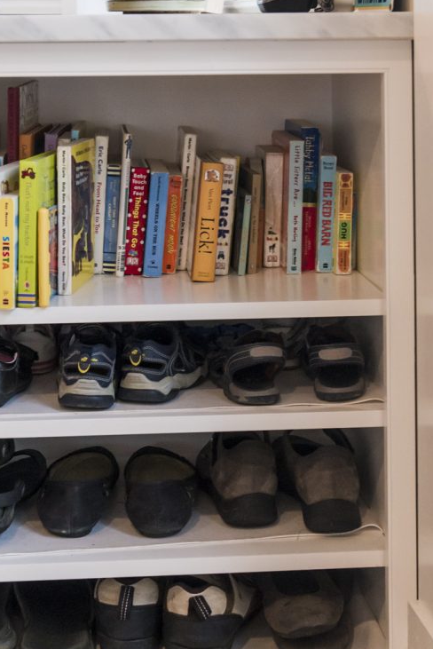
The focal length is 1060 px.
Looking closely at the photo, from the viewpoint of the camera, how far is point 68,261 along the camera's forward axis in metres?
1.31

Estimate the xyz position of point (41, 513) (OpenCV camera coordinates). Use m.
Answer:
(-0.22, 0.24, 1.34)

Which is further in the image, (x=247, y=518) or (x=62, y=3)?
(x=62, y=3)

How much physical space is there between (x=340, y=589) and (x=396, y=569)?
8.7 inches

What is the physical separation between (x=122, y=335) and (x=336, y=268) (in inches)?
12.8

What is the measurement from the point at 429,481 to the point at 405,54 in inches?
19.1

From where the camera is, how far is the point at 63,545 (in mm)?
1309

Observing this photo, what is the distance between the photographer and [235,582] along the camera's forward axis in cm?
137

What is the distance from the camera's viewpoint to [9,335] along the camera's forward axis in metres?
1.53

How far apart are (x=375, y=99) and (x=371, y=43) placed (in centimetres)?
10

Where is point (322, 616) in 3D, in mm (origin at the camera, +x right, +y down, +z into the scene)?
(128, 353, 1282)

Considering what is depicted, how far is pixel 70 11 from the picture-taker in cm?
325

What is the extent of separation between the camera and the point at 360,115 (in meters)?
1.40

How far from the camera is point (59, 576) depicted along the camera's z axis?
126 cm

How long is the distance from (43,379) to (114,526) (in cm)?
23

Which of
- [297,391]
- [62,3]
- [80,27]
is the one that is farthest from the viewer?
[62,3]

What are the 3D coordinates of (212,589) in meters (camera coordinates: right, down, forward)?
(-0.01, 0.33, 1.32)

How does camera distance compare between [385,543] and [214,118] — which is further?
[214,118]

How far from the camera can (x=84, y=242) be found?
4.73 feet

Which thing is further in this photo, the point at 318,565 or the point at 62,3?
the point at 62,3

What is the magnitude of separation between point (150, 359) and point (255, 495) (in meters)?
0.22

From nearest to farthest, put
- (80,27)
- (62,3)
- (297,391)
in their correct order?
(80,27), (297,391), (62,3)

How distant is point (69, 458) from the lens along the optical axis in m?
1.52
